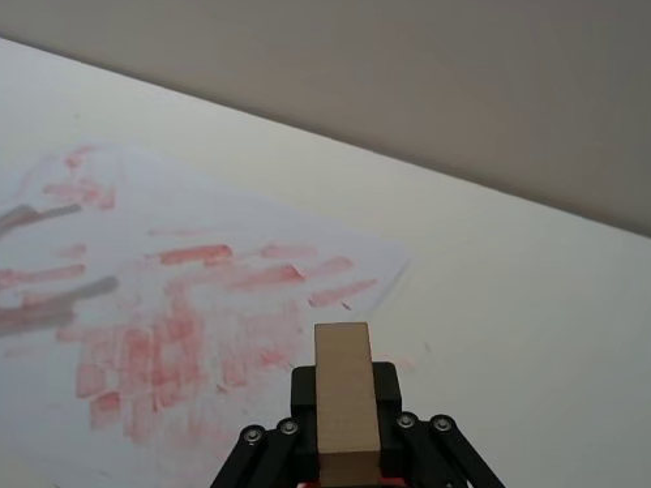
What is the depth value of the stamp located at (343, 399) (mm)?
around 146 millimetres
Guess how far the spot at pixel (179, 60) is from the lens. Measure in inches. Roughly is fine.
around 19 inches
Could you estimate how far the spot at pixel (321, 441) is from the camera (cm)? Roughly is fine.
around 14 centimetres
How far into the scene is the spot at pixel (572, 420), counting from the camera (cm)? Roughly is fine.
around 23 centimetres
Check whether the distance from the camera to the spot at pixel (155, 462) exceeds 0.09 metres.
yes
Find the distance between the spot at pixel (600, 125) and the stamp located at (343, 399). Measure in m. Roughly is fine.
around 0.27 metres
